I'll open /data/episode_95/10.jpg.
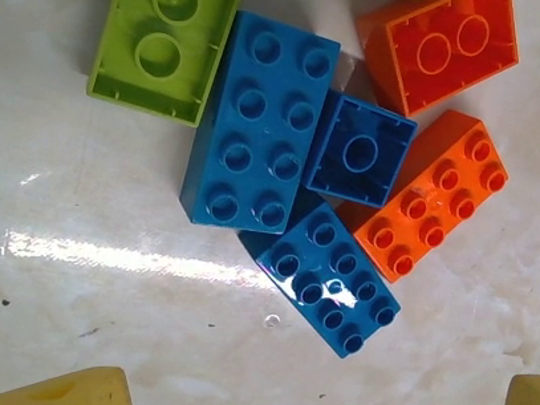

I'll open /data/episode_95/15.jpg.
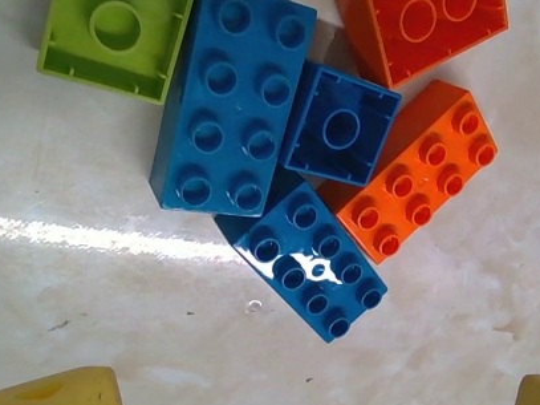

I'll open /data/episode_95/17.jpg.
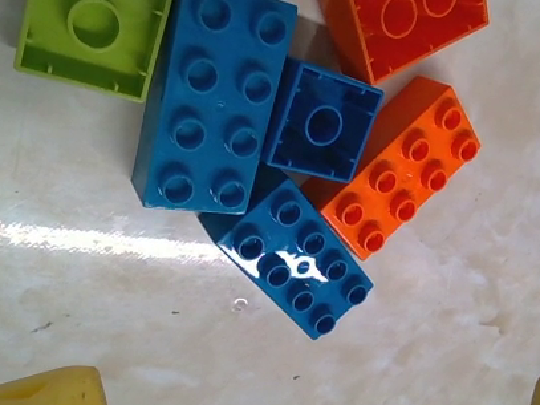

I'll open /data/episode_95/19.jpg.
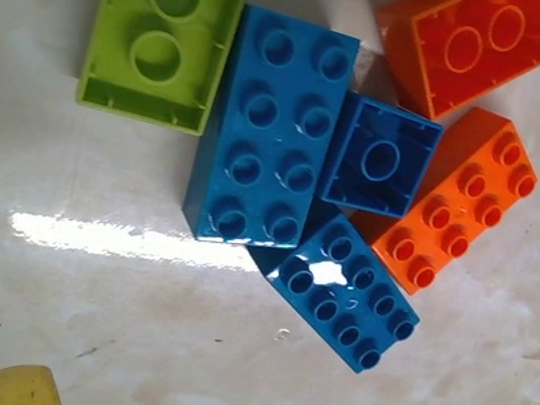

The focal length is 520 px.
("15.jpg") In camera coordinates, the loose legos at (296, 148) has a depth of 6 in.
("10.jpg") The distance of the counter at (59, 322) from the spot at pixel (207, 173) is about 3 in.
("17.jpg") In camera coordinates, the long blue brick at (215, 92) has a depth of 6 in.
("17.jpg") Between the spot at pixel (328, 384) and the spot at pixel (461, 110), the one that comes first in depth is the spot at pixel (461, 110).
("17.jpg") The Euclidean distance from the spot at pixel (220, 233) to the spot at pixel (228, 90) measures 2 in.
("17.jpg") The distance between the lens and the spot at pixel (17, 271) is 6 in.
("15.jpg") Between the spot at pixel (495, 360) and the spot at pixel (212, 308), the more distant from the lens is the spot at pixel (495, 360).
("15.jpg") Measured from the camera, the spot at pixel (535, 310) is 11 in away.
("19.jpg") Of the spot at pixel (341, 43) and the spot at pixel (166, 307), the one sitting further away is the spot at pixel (166, 307).
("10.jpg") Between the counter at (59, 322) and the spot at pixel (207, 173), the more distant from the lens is the counter at (59, 322).
